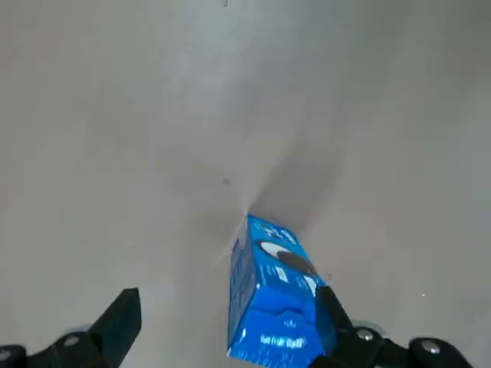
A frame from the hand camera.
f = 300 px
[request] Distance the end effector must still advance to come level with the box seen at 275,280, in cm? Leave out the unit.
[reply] 4.3
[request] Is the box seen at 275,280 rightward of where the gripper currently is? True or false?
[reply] True
